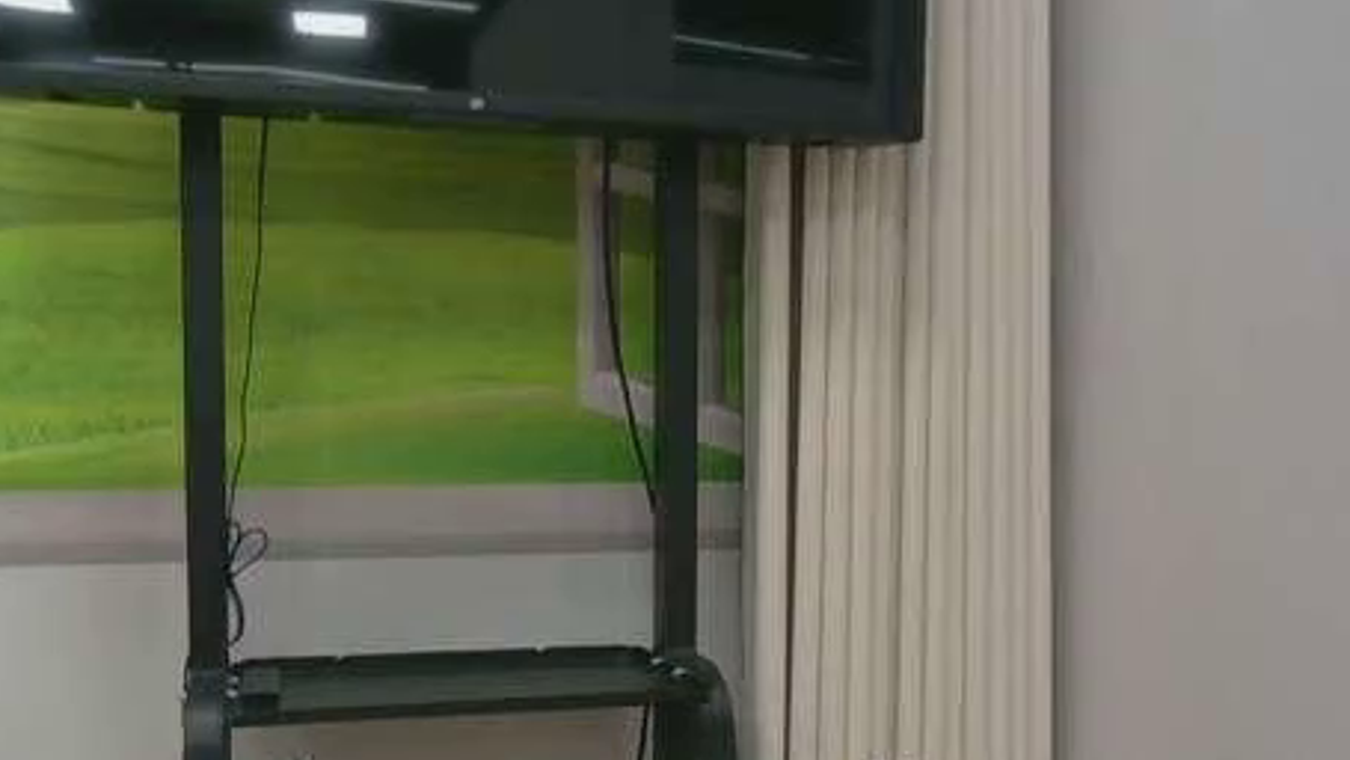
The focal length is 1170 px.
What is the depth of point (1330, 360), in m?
1.053
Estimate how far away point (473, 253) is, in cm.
138.0
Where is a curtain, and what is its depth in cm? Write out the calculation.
Position in the image: (894, 396)
Edges: (749, 344), (1051, 344)
Apparent span = 1051 − 749 = 302 px
Physical span ≈ 36.9 cm
Depth = focal length × physical span ÷ apparent span = 1170 × 36.9 ÷ 302 = 143.0 cm
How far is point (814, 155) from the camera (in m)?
1.313
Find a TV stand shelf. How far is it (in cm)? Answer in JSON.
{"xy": [449, 681], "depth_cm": 119.9}
